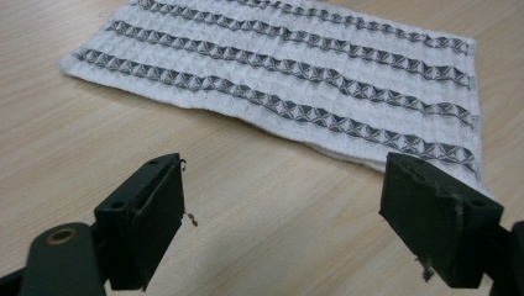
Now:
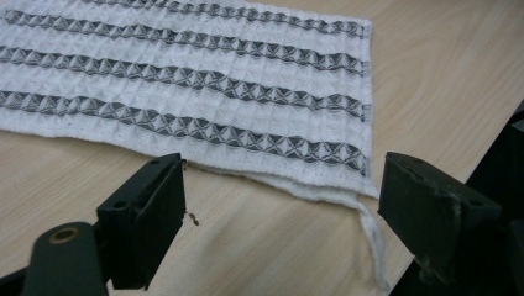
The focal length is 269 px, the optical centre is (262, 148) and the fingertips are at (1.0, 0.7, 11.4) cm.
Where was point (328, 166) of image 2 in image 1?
[445, 165]
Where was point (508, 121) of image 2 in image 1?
out of view
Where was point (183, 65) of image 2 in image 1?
[300, 60]
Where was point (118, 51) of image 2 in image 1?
[239, 41]
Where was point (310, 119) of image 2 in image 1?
[422, 121]
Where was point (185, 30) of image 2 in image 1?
[299, 30]
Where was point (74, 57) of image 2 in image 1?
[201, 42]
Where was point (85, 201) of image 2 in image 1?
[217, 166]
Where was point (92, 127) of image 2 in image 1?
[226, 103]
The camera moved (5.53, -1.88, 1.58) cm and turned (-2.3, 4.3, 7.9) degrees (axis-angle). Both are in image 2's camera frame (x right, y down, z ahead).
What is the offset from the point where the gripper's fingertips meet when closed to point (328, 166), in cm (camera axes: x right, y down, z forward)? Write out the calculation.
Same point in image 1: (445, 165)
Lens distortion: small
Corrected for the turn = (445, 165) rotated by (2.3, -4.3, -7.9) degrees = (417, 131)
Parallax in x = 417 - 328 = 89 px
Pixels from centre = 417 - 262 = 155 px
Depth = (focal length × move right - pixels from centre × move ahead) / parallax = (269 × 5.53 - 155 × 1.58) / 89 = (1487.57 - 244.9) / 89 = 1242.67 / 89 = 14.0 cm
Right of the camera = (x - centre x) × depth / focal length = (328 - 262) × 14.0 / 269 = 3.4 cm
Down from the camera = (y - centre y) × depth / focal length = (166 - 148) × 14.0 / 269 = 0.9 cm
From the fingertips = (right, down, depth) - fingertips = (3.4, 0.9, 14.0) - (1.0, 0.7, 11.4) = (2.4, 0.2, 2.6) cm
Would closing now pinch that exact spot? no
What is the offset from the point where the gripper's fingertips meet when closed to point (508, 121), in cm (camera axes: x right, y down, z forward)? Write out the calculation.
Same point in image 1: out of view, so can't triangulate
Estimated depth ≈ 16.0 cm
Right of the camera ≈ 14.8 cm
Down from the camera ≈ -1.6 cm
From the fingertips = (right, down, depth) - fingertips = (14.8, -1.6, 16.0) - (1.0, 0.7, 11.4) = (13.8, -2.3, 4.6) cm
Would closing now pinch that exact spot? no
